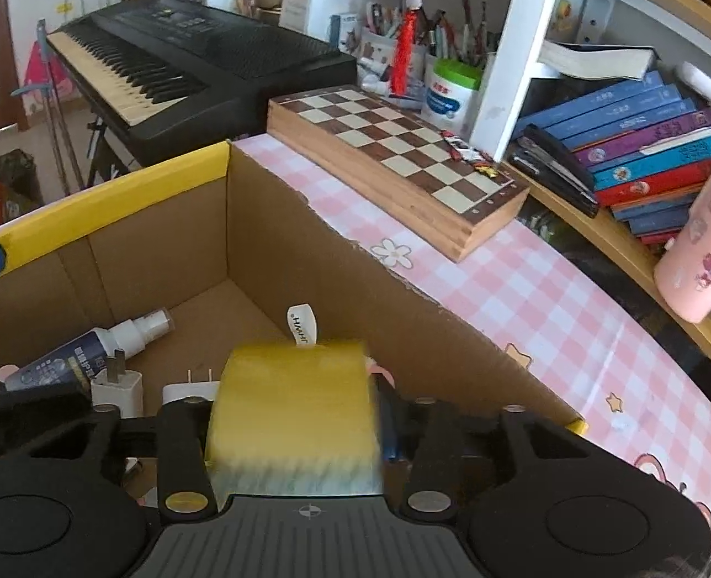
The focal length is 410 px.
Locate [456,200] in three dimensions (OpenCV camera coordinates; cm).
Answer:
(9.1, -7.9, 35.8)

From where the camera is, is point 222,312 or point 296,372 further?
point 222,312

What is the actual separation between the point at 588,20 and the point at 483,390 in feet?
2.07

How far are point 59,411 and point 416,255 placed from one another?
0.32 m

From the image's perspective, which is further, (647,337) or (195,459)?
(647,337)

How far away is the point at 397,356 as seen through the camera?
19.1cm

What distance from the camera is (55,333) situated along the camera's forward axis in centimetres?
19.9

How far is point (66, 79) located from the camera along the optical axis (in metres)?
1.67

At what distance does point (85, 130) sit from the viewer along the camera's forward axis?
1.67m

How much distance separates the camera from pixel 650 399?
0.30 meters

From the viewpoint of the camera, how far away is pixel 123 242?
203 mm

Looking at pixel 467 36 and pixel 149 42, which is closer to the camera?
pixel 467 36

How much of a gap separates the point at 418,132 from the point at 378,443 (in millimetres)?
426

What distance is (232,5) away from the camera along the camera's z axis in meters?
0.82

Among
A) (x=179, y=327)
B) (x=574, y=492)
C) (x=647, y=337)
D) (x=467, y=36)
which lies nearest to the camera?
(x=574, y=492)

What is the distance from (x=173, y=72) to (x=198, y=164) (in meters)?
0.45

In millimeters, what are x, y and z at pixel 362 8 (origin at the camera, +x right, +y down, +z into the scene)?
(28, -533, 658)

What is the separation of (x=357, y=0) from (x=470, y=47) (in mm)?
252

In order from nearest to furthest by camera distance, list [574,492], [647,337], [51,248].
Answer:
1. [574,492]
2. [51,248]
3. [647,337]

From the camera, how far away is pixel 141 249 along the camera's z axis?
0.22 metres

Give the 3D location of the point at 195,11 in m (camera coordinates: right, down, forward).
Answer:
(-0.341, -0.627, 0.722)

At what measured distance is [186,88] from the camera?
1.603 ft

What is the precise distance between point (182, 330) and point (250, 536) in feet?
0.78
